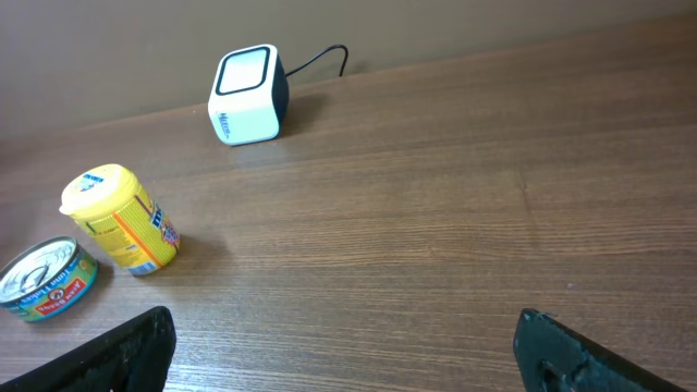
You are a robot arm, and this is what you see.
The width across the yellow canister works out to 5.6 centimeters.
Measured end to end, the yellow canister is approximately 10.2 centimeters.
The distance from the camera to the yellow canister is 27.4 centimeters.
